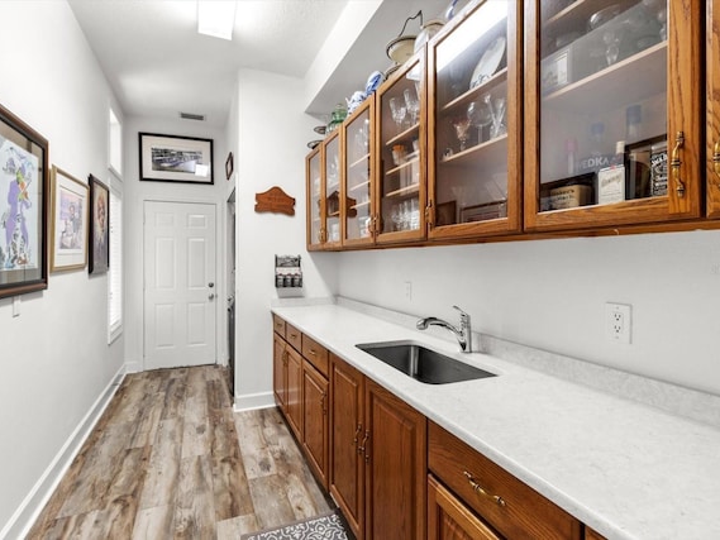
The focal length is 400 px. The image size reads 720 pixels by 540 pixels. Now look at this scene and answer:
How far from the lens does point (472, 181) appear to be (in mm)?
1518

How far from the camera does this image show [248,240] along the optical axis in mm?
3357

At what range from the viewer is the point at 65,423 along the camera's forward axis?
8.10 feet

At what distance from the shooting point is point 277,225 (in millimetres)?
3439

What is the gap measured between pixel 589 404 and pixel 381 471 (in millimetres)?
728

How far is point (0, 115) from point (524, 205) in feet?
6.76

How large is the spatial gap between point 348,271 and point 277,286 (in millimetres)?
613

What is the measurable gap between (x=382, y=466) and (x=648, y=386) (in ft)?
2.87

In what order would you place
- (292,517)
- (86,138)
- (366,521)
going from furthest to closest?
(86,138) → (292,517) → (366,521)

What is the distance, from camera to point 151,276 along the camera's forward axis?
4.56 metres

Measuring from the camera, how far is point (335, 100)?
328 centimetres

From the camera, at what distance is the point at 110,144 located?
3753 millimetres

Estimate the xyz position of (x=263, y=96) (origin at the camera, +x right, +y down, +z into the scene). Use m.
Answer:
(-0.81, -1.47, 3.40)

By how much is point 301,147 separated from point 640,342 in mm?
2966

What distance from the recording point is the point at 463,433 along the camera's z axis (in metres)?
1.00

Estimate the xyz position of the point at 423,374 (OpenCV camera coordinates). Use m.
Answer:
(0.32, 0.54, 2.07)

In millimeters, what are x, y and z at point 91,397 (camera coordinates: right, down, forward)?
(-2049, 975, 3055)

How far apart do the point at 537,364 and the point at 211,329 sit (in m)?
4.14

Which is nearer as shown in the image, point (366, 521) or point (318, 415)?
point (366, 521)

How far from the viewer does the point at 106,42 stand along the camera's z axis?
294 centimetres

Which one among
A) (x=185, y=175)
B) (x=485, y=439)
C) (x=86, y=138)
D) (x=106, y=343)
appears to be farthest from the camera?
(x=185, y=175)

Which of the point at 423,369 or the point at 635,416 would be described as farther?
the point at 423,369

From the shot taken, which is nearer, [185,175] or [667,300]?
[667,300]
